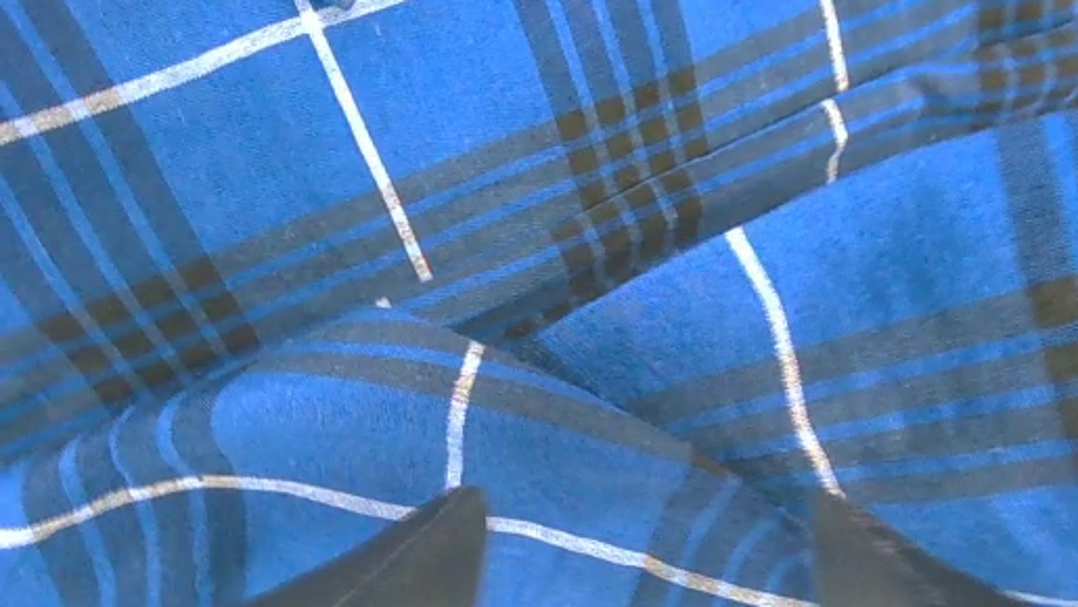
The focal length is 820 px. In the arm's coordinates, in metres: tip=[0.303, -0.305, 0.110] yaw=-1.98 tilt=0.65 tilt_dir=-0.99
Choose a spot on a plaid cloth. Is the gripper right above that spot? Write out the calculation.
Plaid cloth: pixel (658, 222)
Where the gripper would land: (619, 483)
Offset right in the picture ≈ 0.033 m
Offset up in the picture ≈ 0.042 m
Picture right, in the arm's axes = (cos(yaw), sin(yaw)) = (cos(-1.98), sin(-1.98)) = (-0.398, -0.917)
Picture up, in the arm's axes = (-sin(yaw), cos(yaw)) = (0.917, -0.398)
Move = offset right · picture right + offset up · picture up = 0.033 · (-0.398, -0.917) + 0.042 · (0.917, -0.398) = (0.025, -0.047) m
Target = tip + move = (0.303, -0.305) + (0.025, -0.047) = (0.328, -0.352) m
Length of the move = √(0.025² + (-0.047)²) = 0.053 m
Lined up (within 0.02 m)? 0.053 ≥ 0.02, so no
